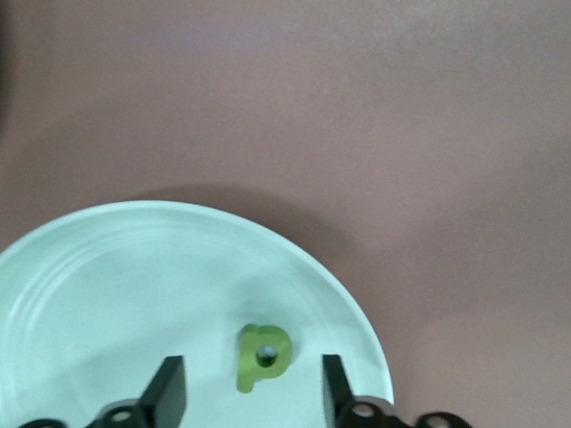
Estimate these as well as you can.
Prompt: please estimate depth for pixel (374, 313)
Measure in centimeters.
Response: 19.1 cm.

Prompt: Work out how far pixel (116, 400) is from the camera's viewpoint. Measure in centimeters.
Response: 19.9 cm.

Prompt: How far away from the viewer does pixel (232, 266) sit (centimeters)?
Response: 18.1 cm.

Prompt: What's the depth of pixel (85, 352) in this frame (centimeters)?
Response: 19.3 cm.

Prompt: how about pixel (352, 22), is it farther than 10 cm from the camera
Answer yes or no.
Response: Yes.

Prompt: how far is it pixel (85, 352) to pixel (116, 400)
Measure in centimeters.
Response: 3.0 cm.

